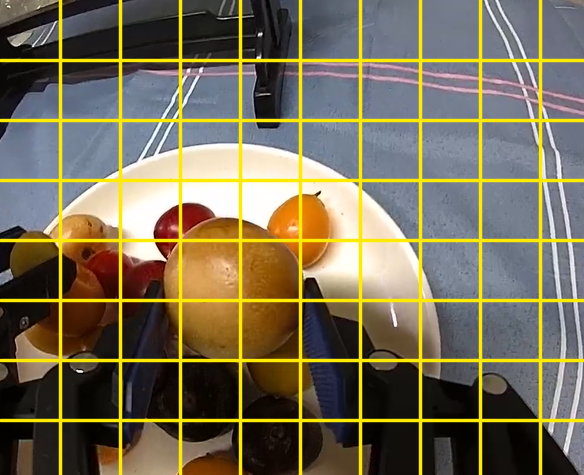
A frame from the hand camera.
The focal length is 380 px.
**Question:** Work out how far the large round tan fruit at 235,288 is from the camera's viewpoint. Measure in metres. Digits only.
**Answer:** 0.103

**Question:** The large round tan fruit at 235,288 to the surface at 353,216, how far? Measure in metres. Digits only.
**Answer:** 0.120

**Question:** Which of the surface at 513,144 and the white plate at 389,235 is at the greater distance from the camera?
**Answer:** surface at 513,144

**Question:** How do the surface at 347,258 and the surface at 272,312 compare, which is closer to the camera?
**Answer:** surface at 272,312

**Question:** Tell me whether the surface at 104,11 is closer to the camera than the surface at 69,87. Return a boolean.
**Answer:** false

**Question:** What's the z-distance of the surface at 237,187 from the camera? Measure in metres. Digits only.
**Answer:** 0.238

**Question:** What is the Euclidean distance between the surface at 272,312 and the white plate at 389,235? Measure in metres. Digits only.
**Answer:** 0.108

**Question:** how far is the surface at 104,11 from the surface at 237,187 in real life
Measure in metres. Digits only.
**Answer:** 0.419

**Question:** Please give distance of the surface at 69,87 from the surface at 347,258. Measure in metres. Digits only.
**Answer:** 0.359

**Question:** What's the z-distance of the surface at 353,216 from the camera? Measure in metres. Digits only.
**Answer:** 0.209

